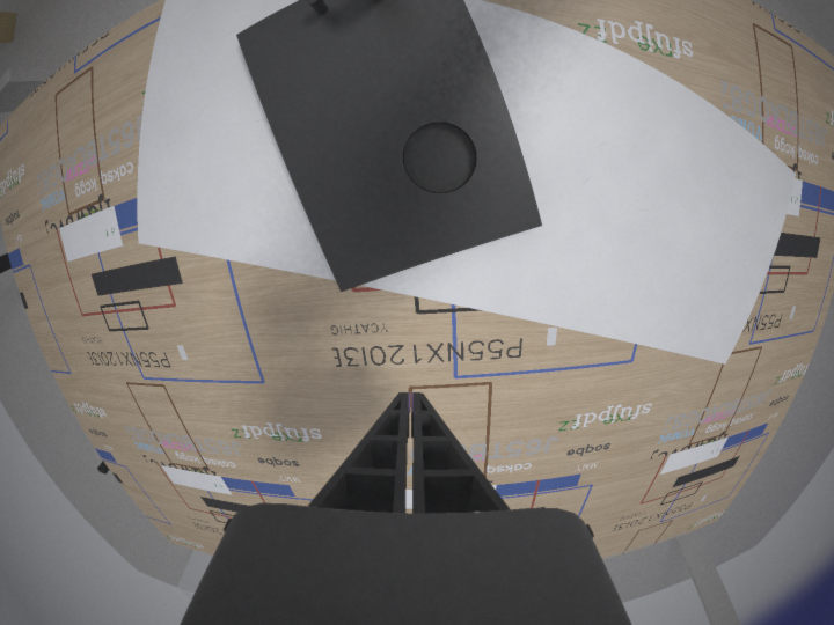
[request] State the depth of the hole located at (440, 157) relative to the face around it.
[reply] 10 mm.
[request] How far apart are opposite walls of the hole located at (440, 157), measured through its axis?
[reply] 49 mm.
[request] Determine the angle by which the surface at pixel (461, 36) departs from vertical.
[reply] 90°.
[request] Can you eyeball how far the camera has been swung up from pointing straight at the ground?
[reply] 25°.
